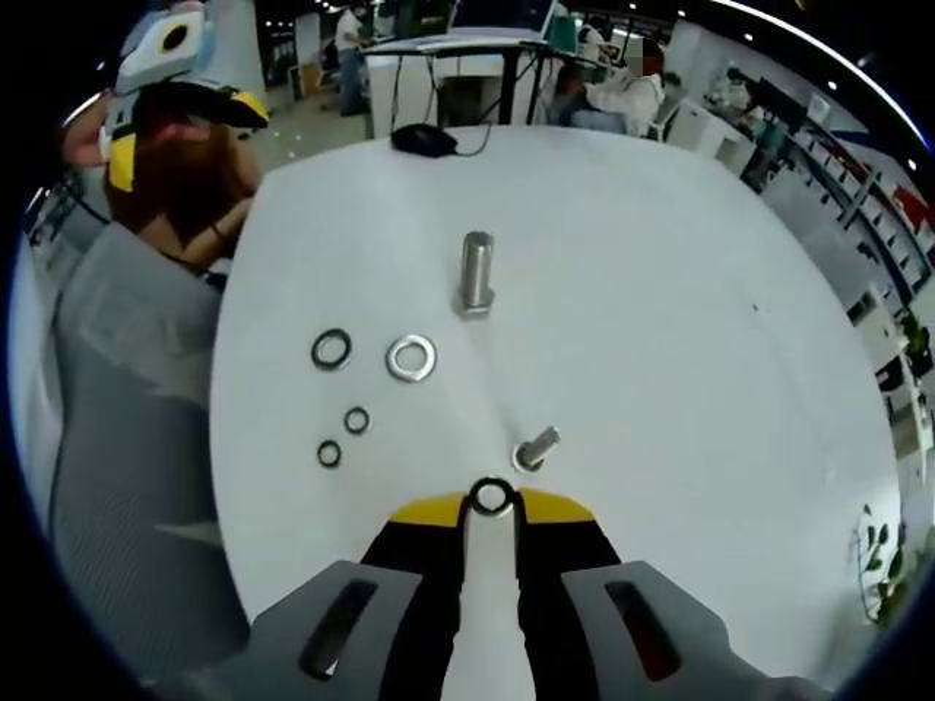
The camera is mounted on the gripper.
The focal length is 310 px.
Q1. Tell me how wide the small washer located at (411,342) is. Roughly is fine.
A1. 0.04 m

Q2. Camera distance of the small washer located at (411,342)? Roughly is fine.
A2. 0.22 m

